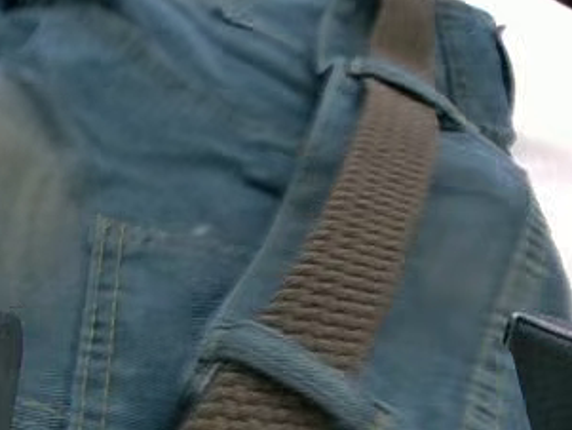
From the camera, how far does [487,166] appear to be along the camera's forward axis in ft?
0.850

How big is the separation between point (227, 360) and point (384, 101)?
0.508ft

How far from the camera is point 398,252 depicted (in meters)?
0.206

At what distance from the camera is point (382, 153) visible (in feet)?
0.804

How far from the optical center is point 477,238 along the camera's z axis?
8.90 inches

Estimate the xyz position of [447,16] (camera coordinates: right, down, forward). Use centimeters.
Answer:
(7.6, -9.4, 37.8)

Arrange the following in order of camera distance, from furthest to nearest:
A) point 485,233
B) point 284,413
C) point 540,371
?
point 485,233 → point 284,413 → point 540,371

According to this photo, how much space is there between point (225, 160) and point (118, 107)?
0.039 meters

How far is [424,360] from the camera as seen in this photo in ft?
0.584

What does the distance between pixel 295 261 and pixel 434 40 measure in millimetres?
198

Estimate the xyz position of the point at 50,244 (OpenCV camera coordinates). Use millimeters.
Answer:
(-60, 7, 184)

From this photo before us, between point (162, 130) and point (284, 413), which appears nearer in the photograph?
point (284, 413)

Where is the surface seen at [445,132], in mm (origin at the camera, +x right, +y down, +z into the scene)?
(58, -30, 285)

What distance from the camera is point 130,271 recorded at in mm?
186

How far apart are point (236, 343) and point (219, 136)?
119 millimetres

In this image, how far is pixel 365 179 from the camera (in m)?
0.227

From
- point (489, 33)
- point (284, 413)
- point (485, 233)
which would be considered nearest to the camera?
point (284, 413)

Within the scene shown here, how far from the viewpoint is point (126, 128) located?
238mm

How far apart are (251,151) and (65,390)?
12.4cm

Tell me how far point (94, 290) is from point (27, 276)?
0.016 metres

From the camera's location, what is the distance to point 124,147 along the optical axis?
0.755ft
